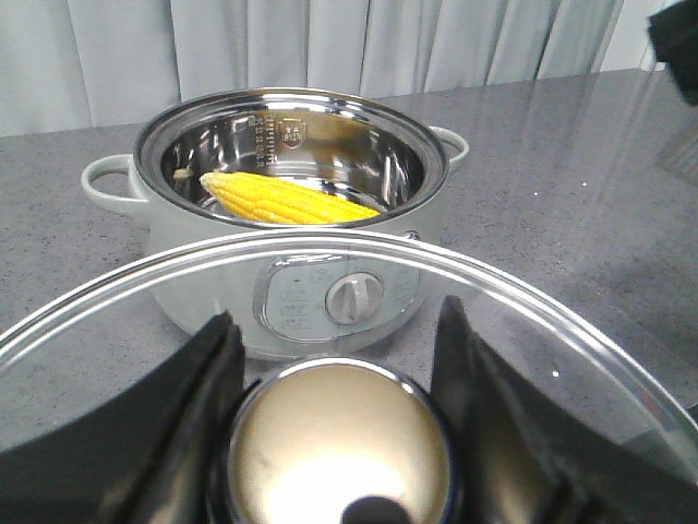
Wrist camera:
Quick check: the round knob at pixel (354,295) wider than 0.05 m? (yes/no) -> No
Is the round knob at pixel (354,295) nearer the camera than the corn at pixel (255,197), or is it the reverse? Answer in a sentence. -> That's the round knob.
I want to know how far the round knob at pixel (354,295) is from the corn at pixel (255,197). Answer in m. Answer in a sentence. -> My estimate is 0.140 m.
